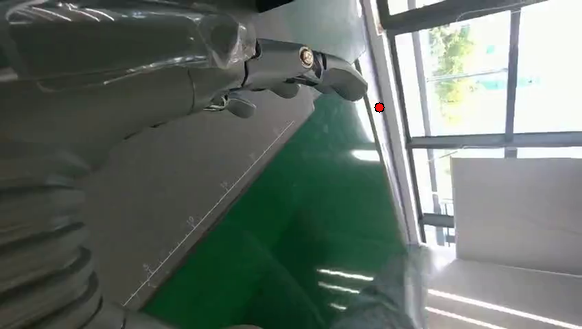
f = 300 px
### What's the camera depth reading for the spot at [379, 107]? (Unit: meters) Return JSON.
{"value_m": 2.69}

